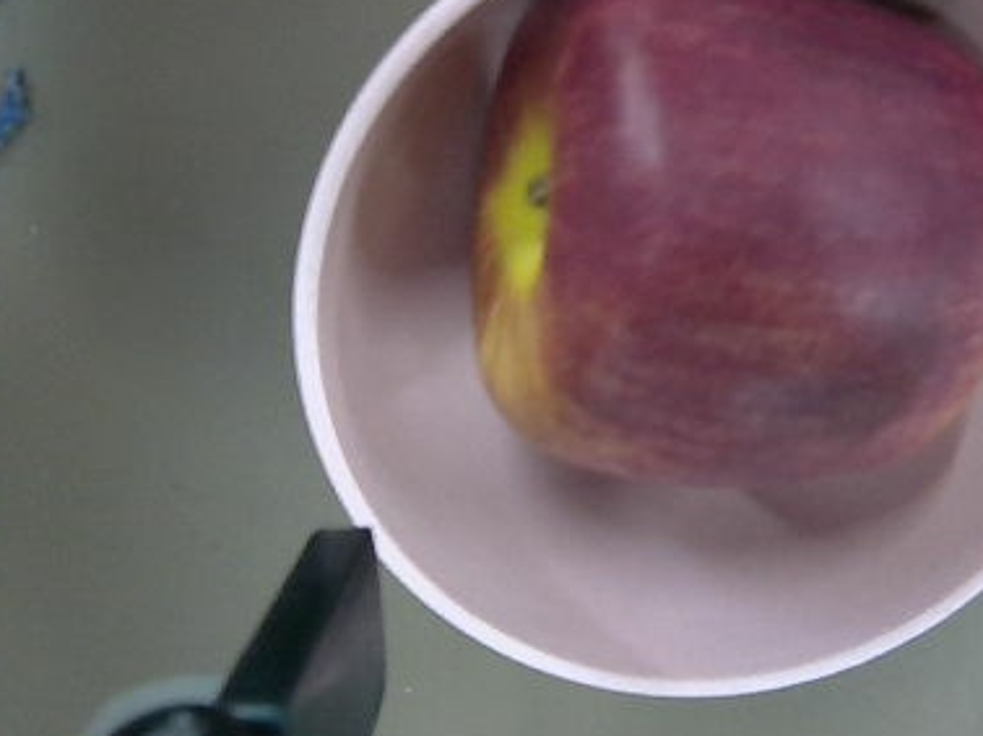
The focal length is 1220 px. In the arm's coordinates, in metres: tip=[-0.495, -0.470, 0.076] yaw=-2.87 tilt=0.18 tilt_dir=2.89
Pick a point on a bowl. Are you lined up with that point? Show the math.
Bowl: at (659, 589)
Where the gripper would land: (661, 365)
Gap right in the image ≈ -0.006 m
Gap up in the image ≈ -0.028 m
Image right, in the arm's axes = (cos(yaw), sin(yaw)) = (cos(-2.87), sin(-2.87)) = (-0.963, -0.268)
Image up, in the arm's axes = (-sin(yaw), cos(yaw)) = (0.268, -0.963)
Move = gap right × image right + gap up × image up = -0.006 × (-0.963, -0.268) + (-0.028) × (0.268, -0.963) = (-0.002, 0.029) m
Target = tip + move = (-0.495, -0.470) + (-0.002, 0.029) = (-0.497, -0.441) m
Length of the move = √((-0.002)² + 0.029²) = 0.029 m
Lined up (within 0.02 m)? 0.029 ≥ 0.02, so no
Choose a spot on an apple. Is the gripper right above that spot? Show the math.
Apple: at (750, 198)
Where the gripper would land: (661, 365)
Gap right in the image ≈ 0.002 m
Gap up in the image ≈ 0.048 m
Image right, in the arm's axes = (cos(yaw), sin(yaw)) = (cos(-2.87), sin(-2.87)) = (-0.963, -0.268)
Image up, in the arm's axes = (-sin(yaw), cos(yaw)) = (0.268, -0.963)
Move = gap right × image right + gap up × image up = 0.002 × (-0.963, -0.268) + 0.048 × (0.268, -0.963) = (0.011, -0.047) m
Target = tip + move = (-0.495, -0.470) + (0.011, -0.047) = (-0.484, -0.517) m
Length of the move = √(0.011² + (-0.047)²) = 0.048 m
Lined up (within 0.02 m)? 0.048 ≥ 0.02, so no
